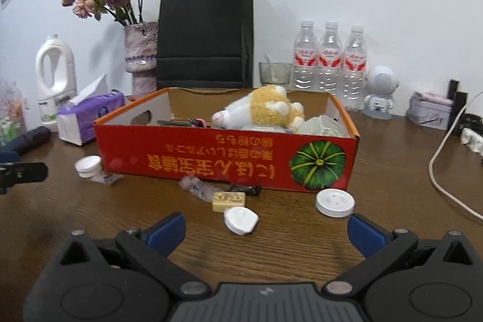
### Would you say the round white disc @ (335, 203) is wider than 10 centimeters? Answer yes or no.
no

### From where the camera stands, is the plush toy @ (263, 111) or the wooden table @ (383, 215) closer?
wooden table

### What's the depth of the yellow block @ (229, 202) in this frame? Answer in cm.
23.8

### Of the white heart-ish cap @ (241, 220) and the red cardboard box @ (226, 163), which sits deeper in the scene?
red cardboard box

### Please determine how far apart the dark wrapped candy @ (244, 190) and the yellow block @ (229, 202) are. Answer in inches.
1.3

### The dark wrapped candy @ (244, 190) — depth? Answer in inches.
10.5

